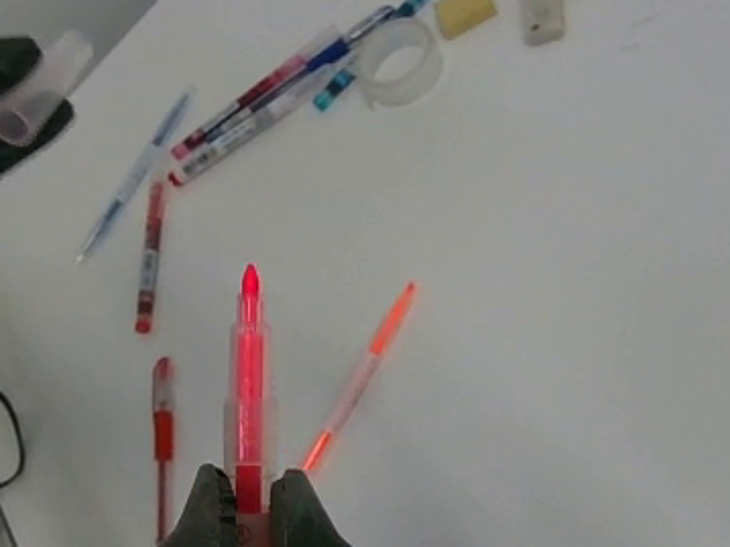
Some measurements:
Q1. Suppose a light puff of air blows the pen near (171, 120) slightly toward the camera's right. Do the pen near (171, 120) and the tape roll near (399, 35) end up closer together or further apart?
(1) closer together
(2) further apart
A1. (1)

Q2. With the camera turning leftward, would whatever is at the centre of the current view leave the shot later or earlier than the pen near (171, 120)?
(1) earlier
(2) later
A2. (1)

